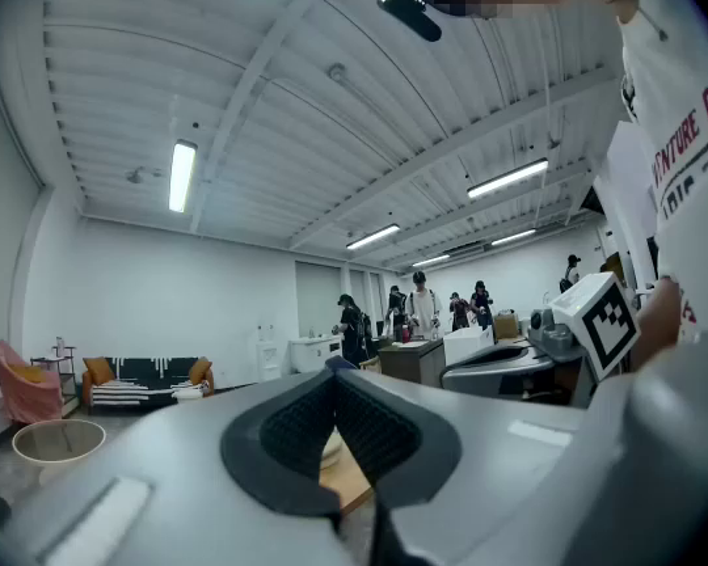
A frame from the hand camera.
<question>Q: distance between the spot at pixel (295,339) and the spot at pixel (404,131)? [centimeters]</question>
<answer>381.7 centimeters</answer>
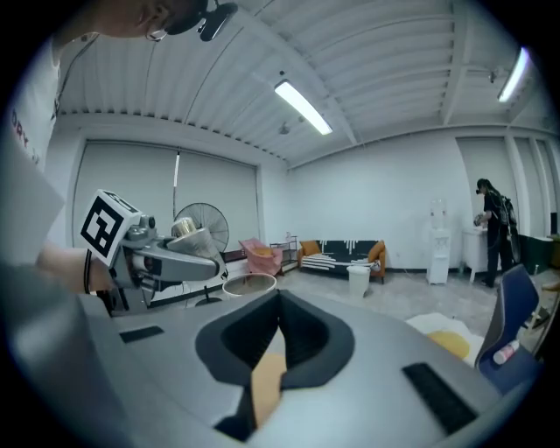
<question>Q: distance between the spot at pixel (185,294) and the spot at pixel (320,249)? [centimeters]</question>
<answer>288.1 centimeters</answer>
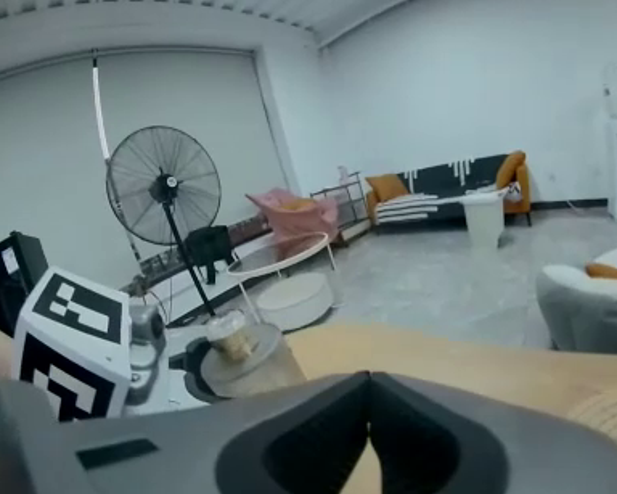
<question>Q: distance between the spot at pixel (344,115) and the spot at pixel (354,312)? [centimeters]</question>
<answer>288.1 centimeters</answer>
